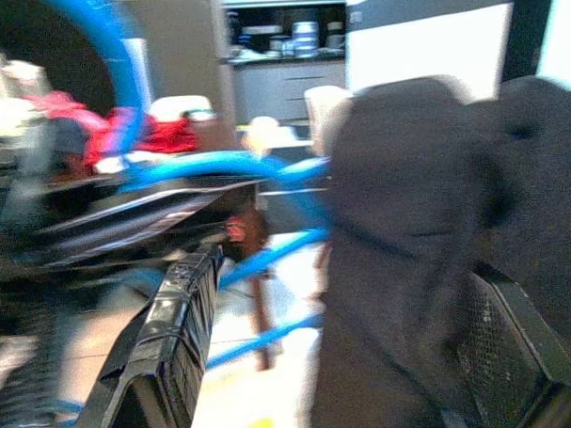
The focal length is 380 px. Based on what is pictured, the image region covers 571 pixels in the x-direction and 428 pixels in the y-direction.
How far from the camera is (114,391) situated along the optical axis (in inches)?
2.59

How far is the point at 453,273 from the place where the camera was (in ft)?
0.302

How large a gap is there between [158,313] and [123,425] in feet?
0.070

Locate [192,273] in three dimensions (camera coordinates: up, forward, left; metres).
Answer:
(-0.014, 0.093, 0.022)

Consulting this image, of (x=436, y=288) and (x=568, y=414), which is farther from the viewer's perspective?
(x=436, y=288)

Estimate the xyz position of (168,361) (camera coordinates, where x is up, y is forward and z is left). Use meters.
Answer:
(-0.028, 0.072, 0.022)

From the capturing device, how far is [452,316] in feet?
0.298

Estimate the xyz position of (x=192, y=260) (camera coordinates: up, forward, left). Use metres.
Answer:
(-0.012, 0.099, 0.024)

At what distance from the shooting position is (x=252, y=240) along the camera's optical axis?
0.923 m

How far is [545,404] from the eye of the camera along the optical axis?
0.068 meters

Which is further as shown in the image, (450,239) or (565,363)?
(450,239)

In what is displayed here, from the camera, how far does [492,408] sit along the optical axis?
0.255ft

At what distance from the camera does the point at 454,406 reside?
0.091m

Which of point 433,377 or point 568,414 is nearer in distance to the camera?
point 568,414

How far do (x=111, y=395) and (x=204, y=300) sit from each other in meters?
0.030

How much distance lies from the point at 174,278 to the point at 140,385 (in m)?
0.026

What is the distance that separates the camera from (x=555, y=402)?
0.066 m

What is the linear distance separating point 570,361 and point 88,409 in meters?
0.086

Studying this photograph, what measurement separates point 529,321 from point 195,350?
70 mm

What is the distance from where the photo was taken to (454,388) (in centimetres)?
9.1
